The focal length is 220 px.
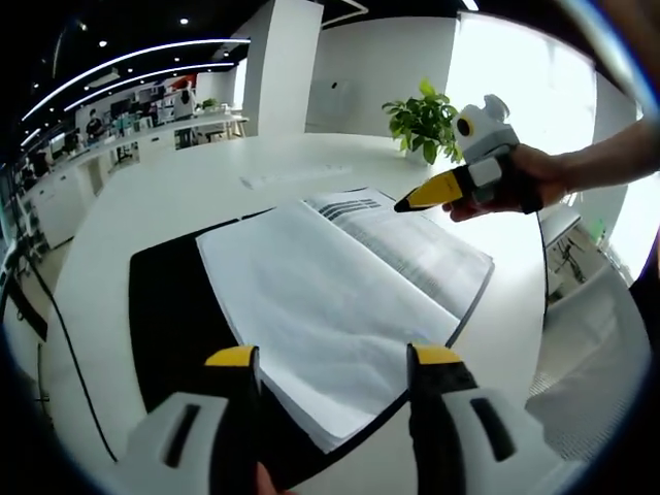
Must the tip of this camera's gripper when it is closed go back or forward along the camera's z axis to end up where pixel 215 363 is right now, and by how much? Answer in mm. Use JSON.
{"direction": "back", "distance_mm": 37}

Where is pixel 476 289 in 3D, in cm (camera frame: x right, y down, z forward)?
(19.5, 5.6, 24.4)

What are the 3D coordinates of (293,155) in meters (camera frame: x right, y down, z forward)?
(-0.128, -0.299, 0.650)

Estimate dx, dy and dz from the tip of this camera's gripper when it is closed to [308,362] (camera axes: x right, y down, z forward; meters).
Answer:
(-0.023, 0.035, 0.043)

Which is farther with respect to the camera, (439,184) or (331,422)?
(439,184)

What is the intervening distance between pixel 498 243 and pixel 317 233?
400 mm

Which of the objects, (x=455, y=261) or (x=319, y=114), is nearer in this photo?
(x=455, y=261)

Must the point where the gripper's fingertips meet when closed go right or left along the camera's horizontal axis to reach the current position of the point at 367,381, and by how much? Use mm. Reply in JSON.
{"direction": "right", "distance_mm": 24}

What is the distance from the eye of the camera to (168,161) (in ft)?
1.83

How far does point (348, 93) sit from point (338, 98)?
6.64 inches

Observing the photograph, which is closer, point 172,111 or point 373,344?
point 373,344

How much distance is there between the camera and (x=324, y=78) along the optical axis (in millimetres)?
2718

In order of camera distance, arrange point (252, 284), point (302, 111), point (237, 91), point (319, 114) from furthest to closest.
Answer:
point (237, 91) → point (319, 114) → point (302, 111) → point (252, 284)

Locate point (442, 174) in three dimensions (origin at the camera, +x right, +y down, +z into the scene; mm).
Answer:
(99, -66, 170)

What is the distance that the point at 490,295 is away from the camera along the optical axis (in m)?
0.25

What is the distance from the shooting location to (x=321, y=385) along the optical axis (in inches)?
5.66

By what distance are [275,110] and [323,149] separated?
2.23m

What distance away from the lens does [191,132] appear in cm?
306.9

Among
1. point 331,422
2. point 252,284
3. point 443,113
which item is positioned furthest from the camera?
point 443,113

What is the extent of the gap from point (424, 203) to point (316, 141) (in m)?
0.84

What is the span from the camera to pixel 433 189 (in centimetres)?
17.5

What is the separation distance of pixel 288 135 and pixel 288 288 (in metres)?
0.95

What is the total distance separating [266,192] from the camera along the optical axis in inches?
15.84

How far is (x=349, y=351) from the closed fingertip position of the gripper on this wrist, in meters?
0.06

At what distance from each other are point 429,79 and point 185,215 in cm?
285.5

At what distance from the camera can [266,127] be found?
2.42 meters

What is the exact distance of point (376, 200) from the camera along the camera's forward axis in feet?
1.38
